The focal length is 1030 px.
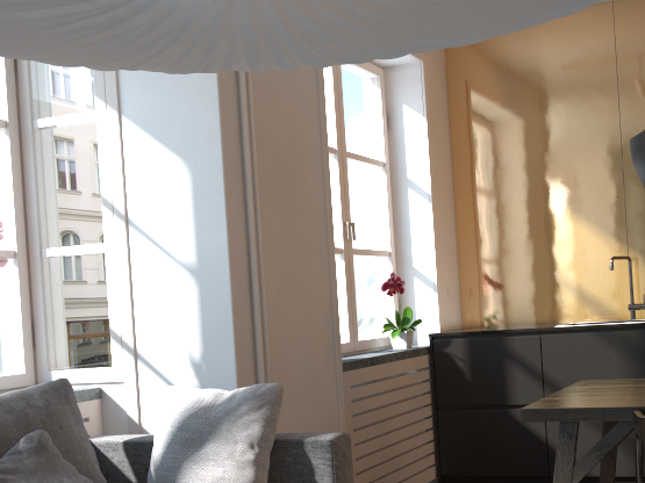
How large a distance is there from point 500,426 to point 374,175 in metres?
19.5

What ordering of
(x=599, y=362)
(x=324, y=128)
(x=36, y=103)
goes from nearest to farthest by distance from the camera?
1. (x=324, y=128)
2. (x=599, y=362)
3. (x=36, y=103)

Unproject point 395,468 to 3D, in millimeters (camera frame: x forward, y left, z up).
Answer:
(5236, -378, -1174)

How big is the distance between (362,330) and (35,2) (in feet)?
59.6

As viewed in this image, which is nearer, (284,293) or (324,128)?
(284,293)

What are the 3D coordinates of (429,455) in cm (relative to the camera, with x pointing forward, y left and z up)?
(574, -61, -122)

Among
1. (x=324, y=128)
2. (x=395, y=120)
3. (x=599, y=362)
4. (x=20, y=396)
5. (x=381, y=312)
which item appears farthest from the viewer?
(x=381, y=312)

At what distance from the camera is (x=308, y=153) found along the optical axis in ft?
15.2

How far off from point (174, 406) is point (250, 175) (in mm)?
1036

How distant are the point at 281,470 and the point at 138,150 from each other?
1464 millimetres

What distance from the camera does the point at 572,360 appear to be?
5467 millimetres

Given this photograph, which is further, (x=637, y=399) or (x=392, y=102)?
(x=392, y=102)

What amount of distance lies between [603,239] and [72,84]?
154 feet

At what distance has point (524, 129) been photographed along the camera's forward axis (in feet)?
20.8

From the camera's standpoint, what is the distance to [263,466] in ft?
10.7

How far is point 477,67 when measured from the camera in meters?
6.49

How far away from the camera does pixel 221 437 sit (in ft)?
10.8

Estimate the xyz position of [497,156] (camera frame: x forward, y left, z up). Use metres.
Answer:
(6.41, -1.09, 0.53)

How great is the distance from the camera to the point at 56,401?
3464mm

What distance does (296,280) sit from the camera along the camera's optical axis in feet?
14.5

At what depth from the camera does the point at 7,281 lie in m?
30.6

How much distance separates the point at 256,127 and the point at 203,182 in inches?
14.9

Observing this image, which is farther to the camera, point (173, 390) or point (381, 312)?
point (381, 312)
